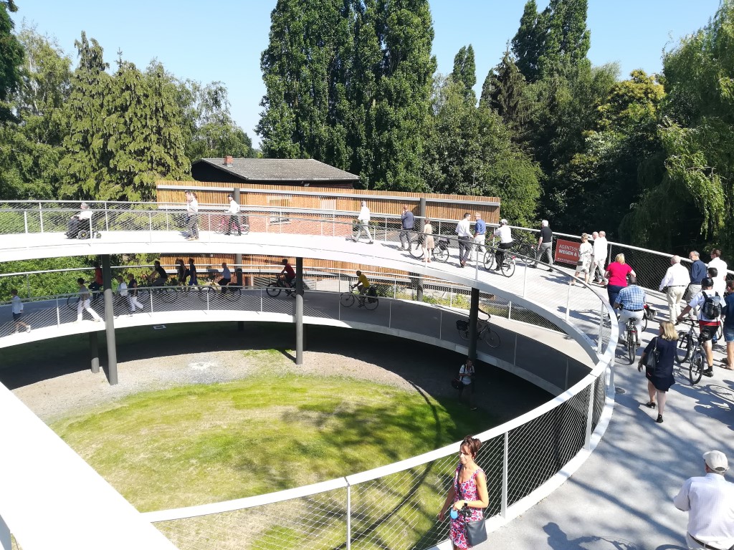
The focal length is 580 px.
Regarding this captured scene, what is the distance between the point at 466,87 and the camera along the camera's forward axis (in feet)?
236

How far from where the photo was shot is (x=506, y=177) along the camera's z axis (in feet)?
115

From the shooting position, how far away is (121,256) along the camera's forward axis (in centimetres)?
3116

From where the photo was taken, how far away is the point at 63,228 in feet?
63.8

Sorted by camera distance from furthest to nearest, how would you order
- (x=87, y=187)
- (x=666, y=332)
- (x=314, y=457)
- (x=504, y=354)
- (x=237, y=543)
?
(x=87, y=187)
(x=504, y=354)
(x=314, y=457)
(x=237, y=543)
(x=666, y=332)

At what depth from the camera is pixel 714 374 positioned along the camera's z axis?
1088 cm

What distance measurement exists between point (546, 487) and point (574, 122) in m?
40.4

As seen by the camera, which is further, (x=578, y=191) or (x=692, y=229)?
(x=578, y=191)

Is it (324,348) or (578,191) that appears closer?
(324,348)

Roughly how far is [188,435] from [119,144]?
862 inches

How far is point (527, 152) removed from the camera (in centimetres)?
4500

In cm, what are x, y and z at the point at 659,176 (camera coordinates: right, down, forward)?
(1324, -446, 2623)

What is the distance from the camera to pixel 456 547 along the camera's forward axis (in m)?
5.31

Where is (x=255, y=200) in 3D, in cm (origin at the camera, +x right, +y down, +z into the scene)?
(-490, -326, 2548)

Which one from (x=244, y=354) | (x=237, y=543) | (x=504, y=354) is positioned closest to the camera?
(x=237, y=543)

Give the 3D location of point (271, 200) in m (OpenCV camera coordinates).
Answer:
(-4.23, -3.28, 25.64)

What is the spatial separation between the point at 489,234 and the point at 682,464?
14254 millimetres

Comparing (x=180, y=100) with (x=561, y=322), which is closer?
(x=561, y=322)

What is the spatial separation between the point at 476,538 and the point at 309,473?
33.4 feet

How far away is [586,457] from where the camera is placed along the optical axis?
7.61m

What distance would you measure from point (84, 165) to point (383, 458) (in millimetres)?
27320

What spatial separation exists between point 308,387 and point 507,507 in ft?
46.8

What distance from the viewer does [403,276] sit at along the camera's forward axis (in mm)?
23562
